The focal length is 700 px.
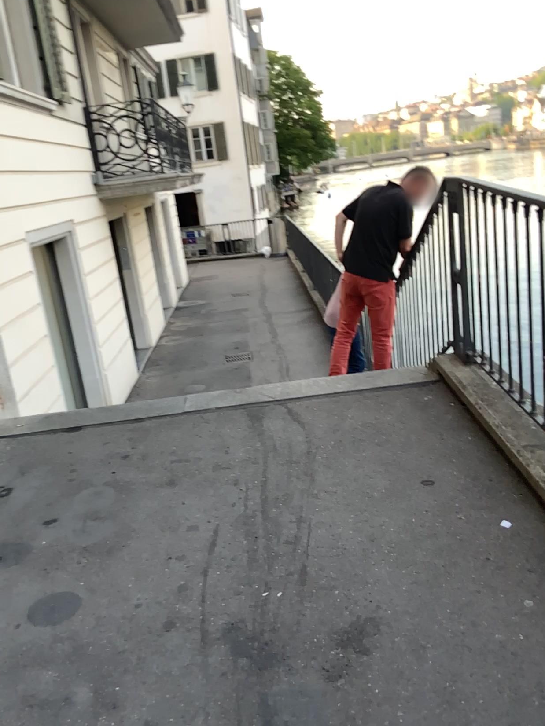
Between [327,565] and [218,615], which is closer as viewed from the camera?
[218,615]

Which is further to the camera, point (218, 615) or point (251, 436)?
point (251, 436)

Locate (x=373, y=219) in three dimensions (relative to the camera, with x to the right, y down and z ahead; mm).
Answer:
(704, -1003, 4902)

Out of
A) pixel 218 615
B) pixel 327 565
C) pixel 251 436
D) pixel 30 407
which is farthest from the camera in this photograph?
pixel 30 407

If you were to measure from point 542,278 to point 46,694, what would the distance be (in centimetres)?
236

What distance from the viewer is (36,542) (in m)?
2.87

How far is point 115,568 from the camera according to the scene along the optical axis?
2.63m

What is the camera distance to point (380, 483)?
3.03 meters

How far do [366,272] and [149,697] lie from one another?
3.54 meters

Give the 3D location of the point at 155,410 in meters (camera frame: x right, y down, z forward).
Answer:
(-0.70, 0.29, 4.19)

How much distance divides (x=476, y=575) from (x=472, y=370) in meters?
1.49

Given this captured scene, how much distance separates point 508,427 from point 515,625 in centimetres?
116

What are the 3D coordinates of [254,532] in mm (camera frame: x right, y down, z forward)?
(-71, 674, 2770)

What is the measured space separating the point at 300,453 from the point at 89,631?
1.40 metres

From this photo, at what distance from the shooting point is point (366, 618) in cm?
224

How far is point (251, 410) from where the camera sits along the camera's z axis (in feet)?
13.3

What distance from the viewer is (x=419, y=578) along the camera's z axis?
7.86 ft

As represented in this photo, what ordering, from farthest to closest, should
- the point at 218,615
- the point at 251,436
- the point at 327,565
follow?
1. the point at 251,436
2. the point at 327,565
3. the point at 218,615

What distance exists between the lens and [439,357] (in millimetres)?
4054

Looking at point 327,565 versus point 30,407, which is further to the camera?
point 30,407

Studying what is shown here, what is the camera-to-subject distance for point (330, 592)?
7.80ft

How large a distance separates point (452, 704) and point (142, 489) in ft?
5.76

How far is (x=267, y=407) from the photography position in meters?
4.06
